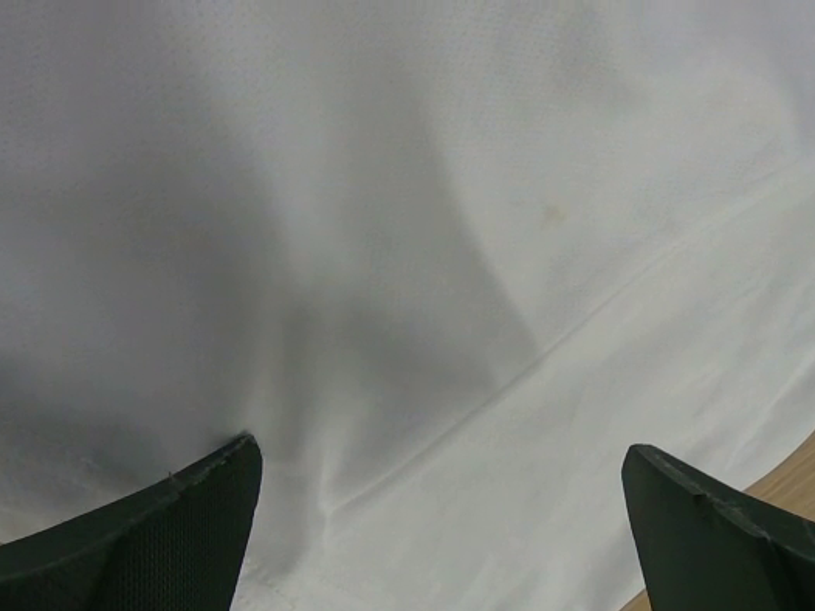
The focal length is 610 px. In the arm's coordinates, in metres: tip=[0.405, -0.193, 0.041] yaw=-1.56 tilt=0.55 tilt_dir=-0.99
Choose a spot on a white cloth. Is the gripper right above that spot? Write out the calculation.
White cloth: pixel (456, 248)
Where the gripper would land: (405, 396)
Offset right in the image ≈ 0.014 m
Offset up in the image ≈ 0.041 m
Image right, in the arm's axes = (cos(yaw), sin(yaw)) = (cos(-1.56), sin(-1.56)) = (0.011, -1.000)
Image up, in the arm's axes = (-sin(yaw), cos(yaw)) = (1.000, 0.011)
Move = offset right × image right + offset up × image up = 0.014 × (0.011, -1.000) + 0.041 × (1.000, 0.011) = (0.041, -0.014) m
New position = tip + move = (0.405, -0.193) + (0.041, -0.014) = (0.446, -0.207) m
Length of the move = √(0.041² + (-0.014)²) = 0.043 m
Lined up (within 0.02 m)? 0.043 ≥ 0.02, so no
